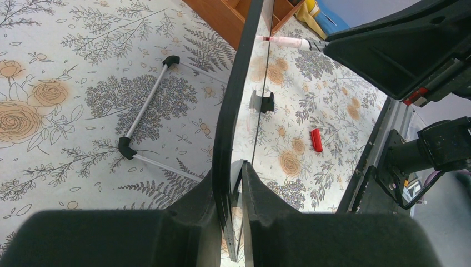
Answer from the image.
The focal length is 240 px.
Measure the sideways offset of the red marker seen at (314, 133) from the jaws. (in centimetres) right by 13.7 centimetres
How far forward along the tool axis does the red marker seen at (314, 133) sit relative to the gripper's fingertips? (in centimetres) about 18.7 centimetres
